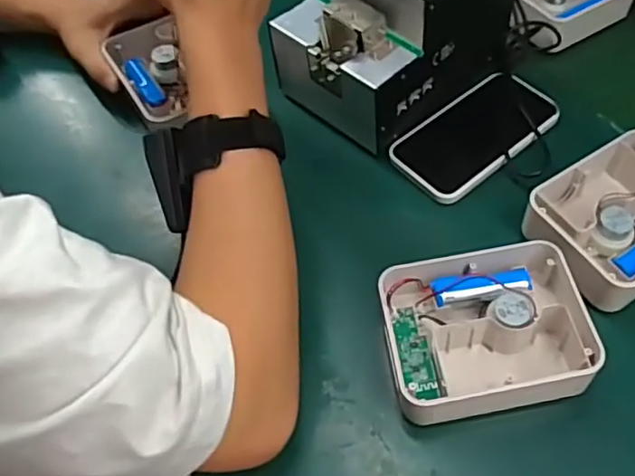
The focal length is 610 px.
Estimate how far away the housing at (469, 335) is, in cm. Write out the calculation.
Opposite edges: (387, 354), (589, 314)
Actual size ~ 13.6 cm
Size in pixels = sqrt((589 - 387)**2 + (354 - 314)**2) = 206 px
Distance = focal length * actual size / size in pixels = 610 * 13.6 / 206 = 40.3 cm
